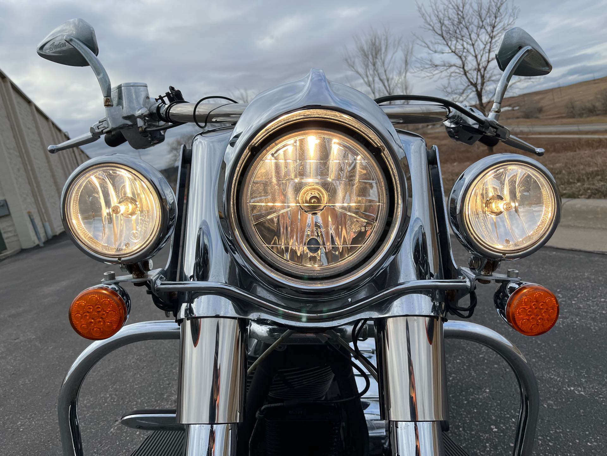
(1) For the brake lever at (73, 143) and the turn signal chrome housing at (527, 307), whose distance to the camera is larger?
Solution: The brake lever.
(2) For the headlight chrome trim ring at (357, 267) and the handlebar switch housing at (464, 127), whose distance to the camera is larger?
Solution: The handlebar switch housing.
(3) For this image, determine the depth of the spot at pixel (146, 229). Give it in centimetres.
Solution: Approx. 58.8cm.
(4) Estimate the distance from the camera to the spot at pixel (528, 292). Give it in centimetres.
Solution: Approx. 58.4cm.
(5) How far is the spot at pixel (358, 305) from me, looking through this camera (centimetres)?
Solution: Approx. 54.6cm.
